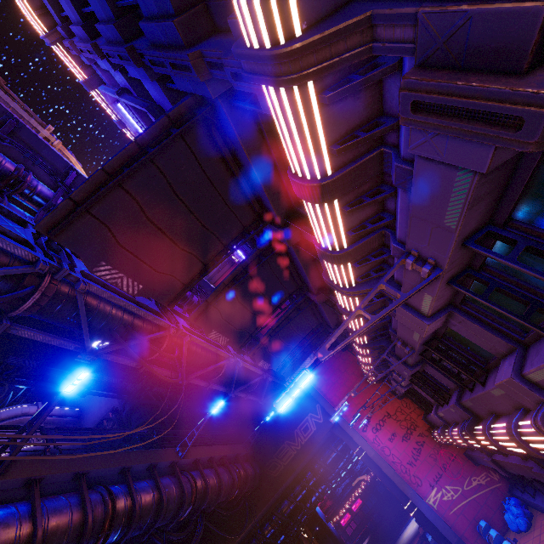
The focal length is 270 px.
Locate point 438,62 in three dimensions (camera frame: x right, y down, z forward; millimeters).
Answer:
(1249, -1575, 2045)

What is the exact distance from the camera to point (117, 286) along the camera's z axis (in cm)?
683

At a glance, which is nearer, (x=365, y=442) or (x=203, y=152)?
(x=203, y=152)

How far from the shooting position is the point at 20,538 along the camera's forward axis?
695 cm

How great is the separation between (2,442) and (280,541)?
2670 centimetres

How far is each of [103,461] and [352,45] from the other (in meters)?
13.7

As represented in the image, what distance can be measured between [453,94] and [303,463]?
24.3 meters

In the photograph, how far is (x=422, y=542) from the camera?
2223 centimetres

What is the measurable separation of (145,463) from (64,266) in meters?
9.41

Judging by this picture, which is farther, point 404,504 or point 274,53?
point 404,504

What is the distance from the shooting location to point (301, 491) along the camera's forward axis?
2197 centimetres

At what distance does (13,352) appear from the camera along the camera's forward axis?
12242 millimetres

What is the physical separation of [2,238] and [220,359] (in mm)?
11101

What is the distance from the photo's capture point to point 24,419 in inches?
1049

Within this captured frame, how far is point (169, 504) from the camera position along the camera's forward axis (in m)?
11.6

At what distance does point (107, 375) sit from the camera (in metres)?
16.4

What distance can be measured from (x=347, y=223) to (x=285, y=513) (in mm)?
26295

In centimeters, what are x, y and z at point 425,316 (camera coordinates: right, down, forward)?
(331, 96, 586)

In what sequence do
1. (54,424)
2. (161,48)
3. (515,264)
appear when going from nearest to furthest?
(515,264), (161,48), (54,424)

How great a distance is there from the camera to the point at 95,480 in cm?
1002

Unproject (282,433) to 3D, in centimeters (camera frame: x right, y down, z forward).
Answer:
(82, 1249, 2109)

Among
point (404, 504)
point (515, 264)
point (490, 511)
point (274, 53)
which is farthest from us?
point (404, 504)

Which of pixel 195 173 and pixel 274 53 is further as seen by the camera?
pixel 195 173
